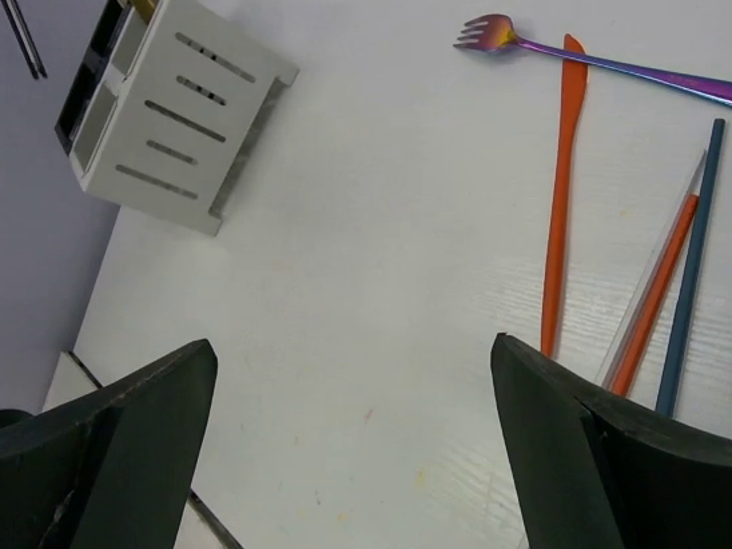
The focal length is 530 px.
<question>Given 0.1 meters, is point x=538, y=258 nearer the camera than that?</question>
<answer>No.</answer>
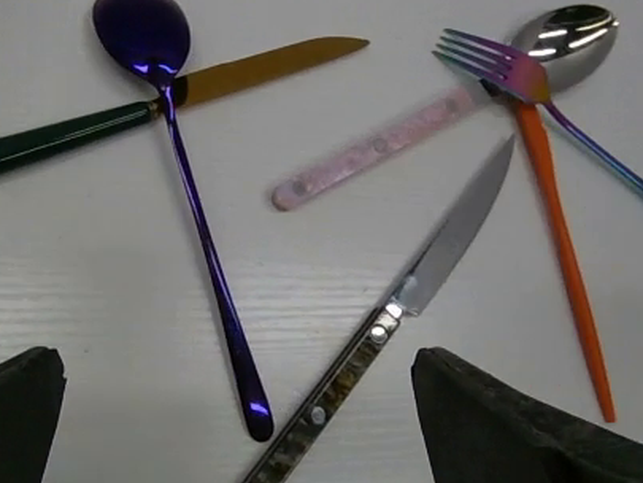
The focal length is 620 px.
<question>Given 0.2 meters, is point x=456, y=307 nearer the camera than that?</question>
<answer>No.</answer>
